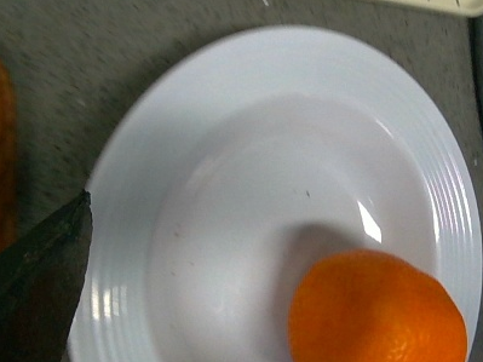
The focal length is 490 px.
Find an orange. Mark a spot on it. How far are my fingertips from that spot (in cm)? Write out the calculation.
Where the fingertips would meet: at (292, 217), depth ~ 10.2 cm
Orange: at (378, 337), depth ~ 18.2 cm
Ahead = object depth - fingertip depth = 18.2 - 10.2 = 8.0 cm
Right of the fingertips ~ 4.1 cm
Down from the fingertips ~ 6.0 cm
Distance = sqrt(ahead**2 + right**2 + down**2) = sqrt(8.0**2 + 4.1**2 + 6.0**2) = 10.8 cm
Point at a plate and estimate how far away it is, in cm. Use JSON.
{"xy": [286, 149], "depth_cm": 24.3}
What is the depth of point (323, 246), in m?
0.249
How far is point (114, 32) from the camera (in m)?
0.224
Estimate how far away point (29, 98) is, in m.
0.202
